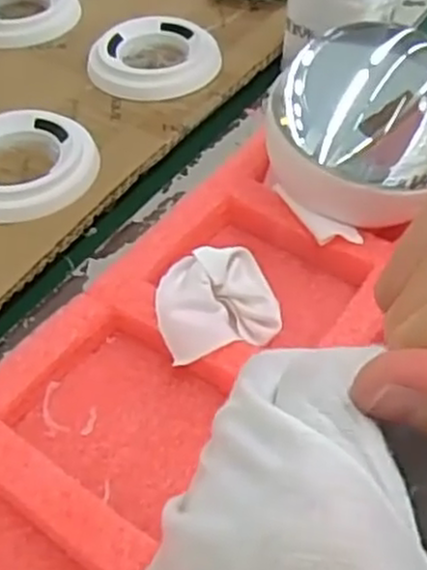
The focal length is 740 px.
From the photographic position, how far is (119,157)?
34.7 centimetres

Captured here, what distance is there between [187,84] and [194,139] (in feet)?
0.11

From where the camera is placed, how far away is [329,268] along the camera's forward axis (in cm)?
28.2

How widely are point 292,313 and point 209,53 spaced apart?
7.12 inches

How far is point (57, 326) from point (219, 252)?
0.06 meters

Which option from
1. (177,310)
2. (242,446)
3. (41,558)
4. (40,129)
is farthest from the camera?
(40,129)

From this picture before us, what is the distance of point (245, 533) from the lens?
13.0 cm

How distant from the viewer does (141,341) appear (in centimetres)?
26.1

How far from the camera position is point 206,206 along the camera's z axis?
0.948 feet

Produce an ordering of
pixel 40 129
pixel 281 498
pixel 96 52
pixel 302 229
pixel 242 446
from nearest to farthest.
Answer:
1. pixel 281 498
2. pixel 242 446
3. pixel 302 229
4. pixel 40 129
5. pixel 96 52

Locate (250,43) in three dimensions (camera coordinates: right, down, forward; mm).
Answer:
(22, -139, 417)

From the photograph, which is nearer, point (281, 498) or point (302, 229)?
point (281, 498)

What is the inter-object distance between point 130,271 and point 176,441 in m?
0.06

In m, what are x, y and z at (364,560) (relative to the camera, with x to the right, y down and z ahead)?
(0.024, 0.044, 0.123)

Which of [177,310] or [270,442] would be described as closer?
[270,442]

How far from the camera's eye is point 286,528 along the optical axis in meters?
0.12

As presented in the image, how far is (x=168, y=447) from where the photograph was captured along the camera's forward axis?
237mm

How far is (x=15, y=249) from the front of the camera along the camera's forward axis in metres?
0.31

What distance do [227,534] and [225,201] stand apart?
177 mm

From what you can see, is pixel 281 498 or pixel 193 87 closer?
pixel 281 498

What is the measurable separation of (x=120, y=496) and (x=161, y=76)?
8.94 inches

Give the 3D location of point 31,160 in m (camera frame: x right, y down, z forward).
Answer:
(-0.087, -0.059, 0.345)

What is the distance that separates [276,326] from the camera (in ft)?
0.85
